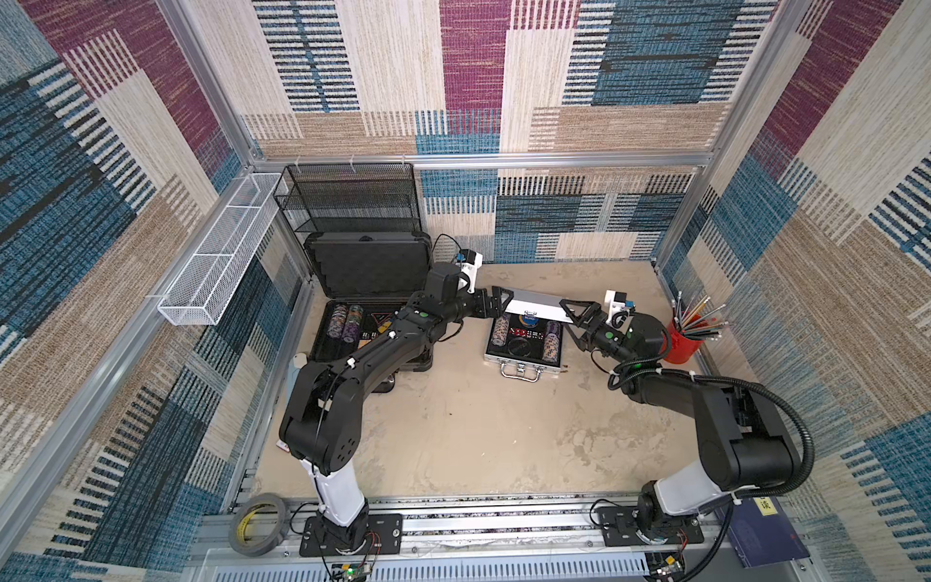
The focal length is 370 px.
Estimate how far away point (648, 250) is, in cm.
123.7
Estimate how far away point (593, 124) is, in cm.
91.0
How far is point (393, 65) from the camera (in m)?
0.791
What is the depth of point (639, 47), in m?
0.777
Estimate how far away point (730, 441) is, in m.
0.466
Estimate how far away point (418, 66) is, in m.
0.790
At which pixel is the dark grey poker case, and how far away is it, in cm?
(359, 279), 102.3 cm
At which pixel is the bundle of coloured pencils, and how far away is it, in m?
(695, 322), 0.959 m
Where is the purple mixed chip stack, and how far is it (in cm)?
(350, 330), 102.1 cm
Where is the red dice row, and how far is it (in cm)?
(514, 331), 104.1 cm
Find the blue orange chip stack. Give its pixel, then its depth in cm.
(334, 330), 102.2 cm
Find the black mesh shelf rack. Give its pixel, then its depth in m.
(329, 197), 1.055 m
